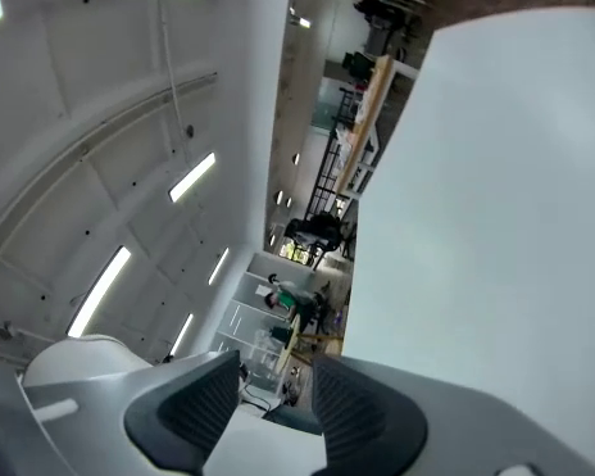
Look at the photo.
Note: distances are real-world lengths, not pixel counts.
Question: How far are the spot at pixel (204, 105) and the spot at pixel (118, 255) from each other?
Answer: 297 centimeters

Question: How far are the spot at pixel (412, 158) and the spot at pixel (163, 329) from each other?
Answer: 566 centimeters

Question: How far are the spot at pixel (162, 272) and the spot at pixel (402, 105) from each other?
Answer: 528 centimeters

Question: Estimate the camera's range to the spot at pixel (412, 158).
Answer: 36 centimeters, roughly.

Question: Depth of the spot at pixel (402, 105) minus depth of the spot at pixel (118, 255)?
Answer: It's 101 centimeters deeper.

